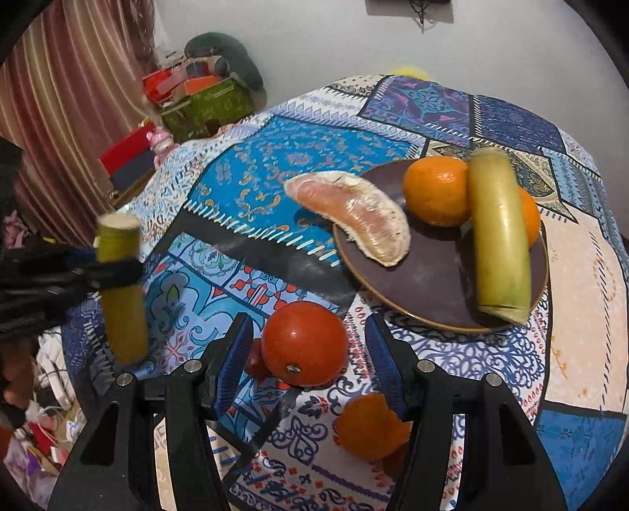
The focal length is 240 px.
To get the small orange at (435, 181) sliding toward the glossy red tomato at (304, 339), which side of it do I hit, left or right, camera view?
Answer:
right
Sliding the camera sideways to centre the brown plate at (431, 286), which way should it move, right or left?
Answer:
right
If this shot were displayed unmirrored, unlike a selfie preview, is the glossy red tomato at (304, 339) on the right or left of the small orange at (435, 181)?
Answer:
left
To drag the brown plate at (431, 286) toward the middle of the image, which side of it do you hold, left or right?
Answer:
left
